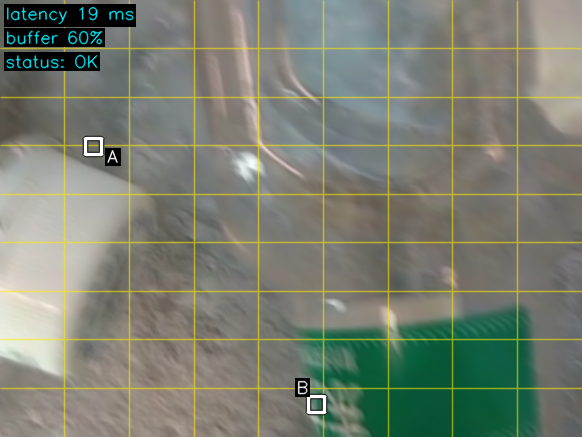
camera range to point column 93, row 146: 137 millimetres
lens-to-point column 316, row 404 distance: 98 millimetres
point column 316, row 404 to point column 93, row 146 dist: 70 millimetres
